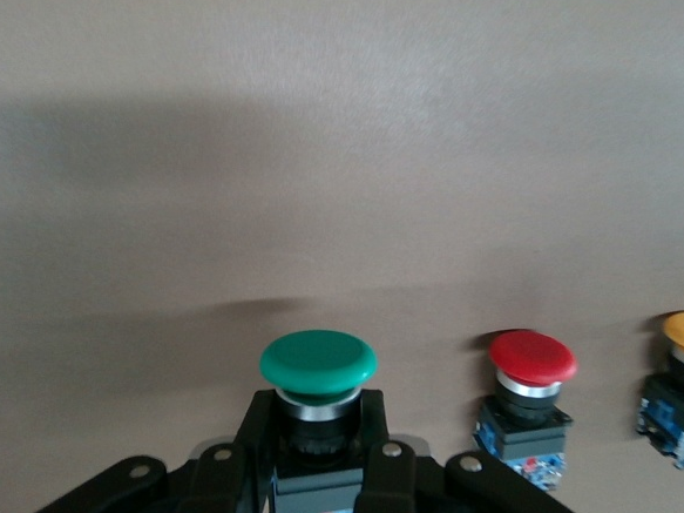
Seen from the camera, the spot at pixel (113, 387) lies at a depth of 20 centimeters.
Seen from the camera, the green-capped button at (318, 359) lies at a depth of 15 centimeters.
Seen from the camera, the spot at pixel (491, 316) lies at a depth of 22 centimeters.
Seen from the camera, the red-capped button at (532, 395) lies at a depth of 20 centimeters.
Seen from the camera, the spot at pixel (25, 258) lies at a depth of 18 centimeters.
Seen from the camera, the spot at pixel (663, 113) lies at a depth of 20 centimeters.
